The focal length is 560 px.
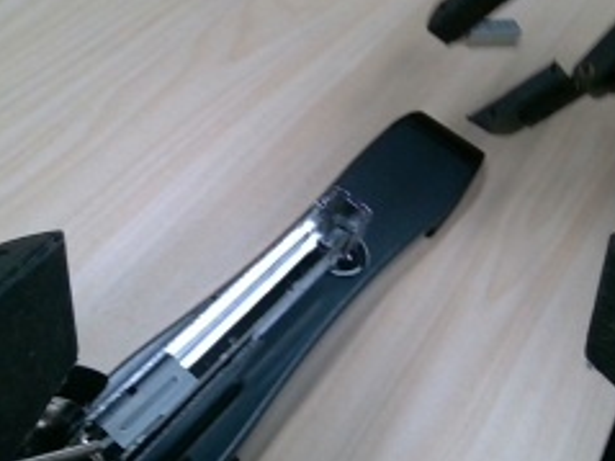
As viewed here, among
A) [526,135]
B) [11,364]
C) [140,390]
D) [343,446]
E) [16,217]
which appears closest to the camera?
[11,364]

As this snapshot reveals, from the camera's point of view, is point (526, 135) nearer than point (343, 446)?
No

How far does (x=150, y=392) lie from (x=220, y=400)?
3.1cm

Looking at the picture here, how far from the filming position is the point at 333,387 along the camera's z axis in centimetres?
21.2

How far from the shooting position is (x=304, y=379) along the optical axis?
212 mm

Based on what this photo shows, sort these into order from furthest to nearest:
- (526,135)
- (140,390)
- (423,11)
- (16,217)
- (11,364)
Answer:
(423,11) → (526,135) → (16,217) → (140,390) → (11,364)

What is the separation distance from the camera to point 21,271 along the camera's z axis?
7.9 cm

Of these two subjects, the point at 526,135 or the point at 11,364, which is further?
the point at 526,135

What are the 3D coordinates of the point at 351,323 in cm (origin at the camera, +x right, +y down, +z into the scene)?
(1.8, 3.8, 22.9)

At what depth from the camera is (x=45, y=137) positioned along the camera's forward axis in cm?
25.7

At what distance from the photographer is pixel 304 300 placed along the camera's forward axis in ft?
0.70

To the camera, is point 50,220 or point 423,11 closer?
point 50,220

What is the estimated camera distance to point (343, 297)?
21.7 cm

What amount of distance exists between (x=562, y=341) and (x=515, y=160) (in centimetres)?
10.0

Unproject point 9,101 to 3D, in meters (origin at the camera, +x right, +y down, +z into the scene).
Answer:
(-0.143, -0.061, 0.265)

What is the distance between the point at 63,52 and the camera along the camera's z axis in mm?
289

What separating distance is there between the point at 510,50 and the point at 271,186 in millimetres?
187

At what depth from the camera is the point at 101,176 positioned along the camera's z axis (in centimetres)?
25.0

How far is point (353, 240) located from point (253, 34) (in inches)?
6.58

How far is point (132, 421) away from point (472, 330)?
145 mm

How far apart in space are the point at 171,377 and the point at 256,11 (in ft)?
0.79

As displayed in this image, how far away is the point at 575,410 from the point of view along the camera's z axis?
0.731ft

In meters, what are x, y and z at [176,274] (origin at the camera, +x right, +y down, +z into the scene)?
(-0.054, 0.018, 0.229)
